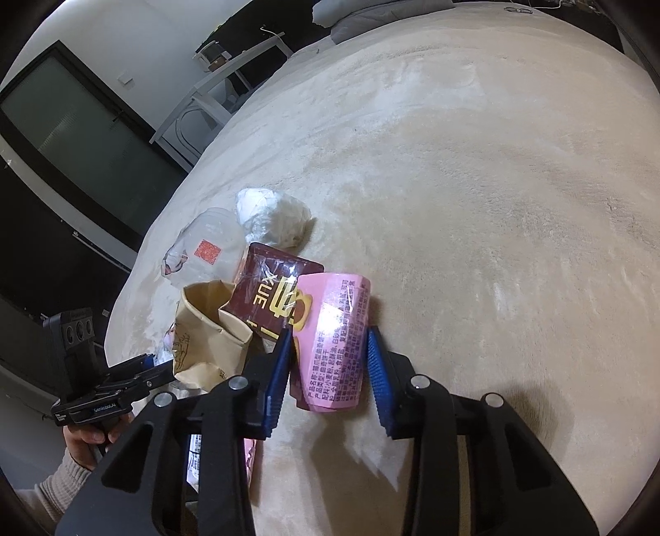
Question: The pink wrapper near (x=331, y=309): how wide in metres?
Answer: Probably around 0.031 m.

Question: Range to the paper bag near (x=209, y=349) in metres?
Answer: 0.149 m from the camera.

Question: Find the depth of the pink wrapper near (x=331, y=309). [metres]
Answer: Close to 0.109 m.

